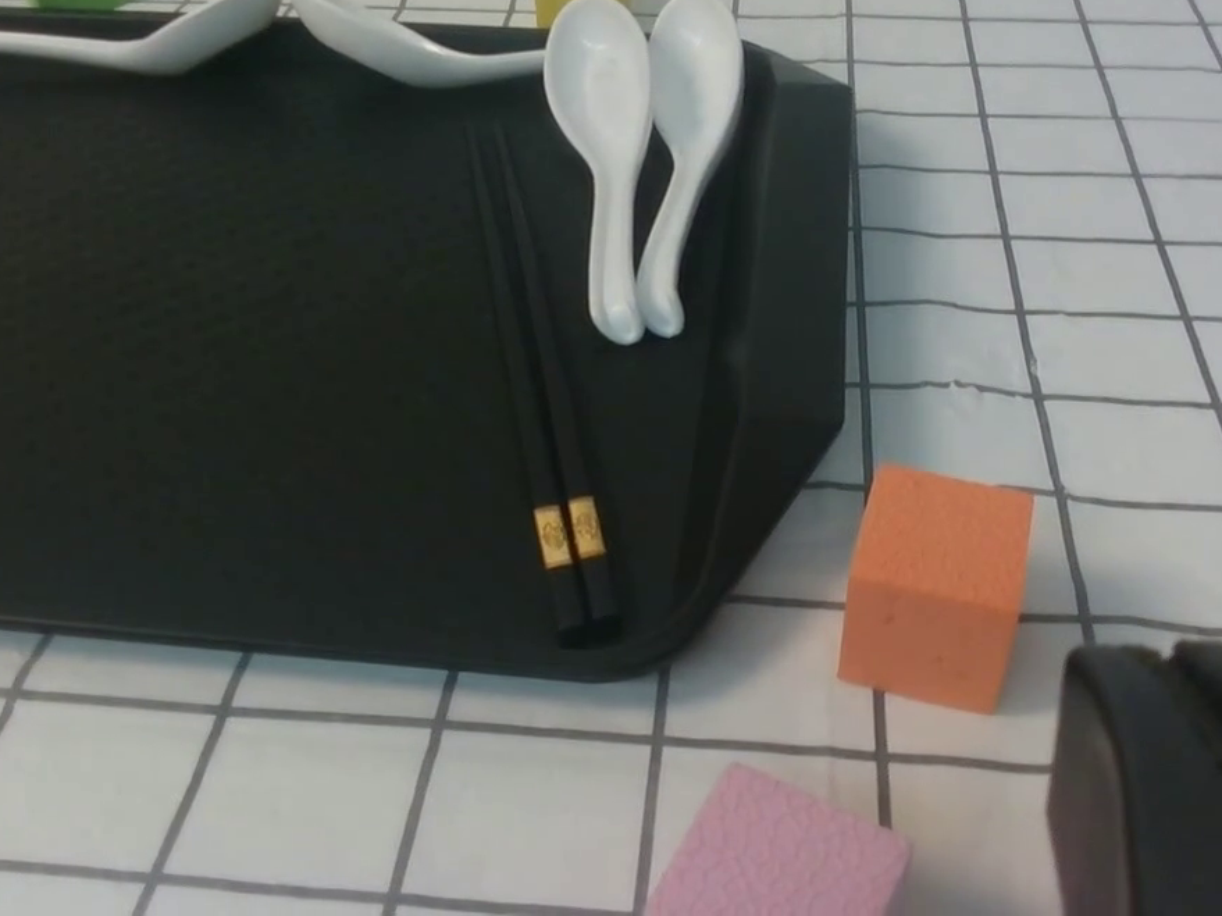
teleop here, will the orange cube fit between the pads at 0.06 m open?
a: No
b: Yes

b

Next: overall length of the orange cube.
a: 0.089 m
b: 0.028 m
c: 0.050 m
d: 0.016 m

c

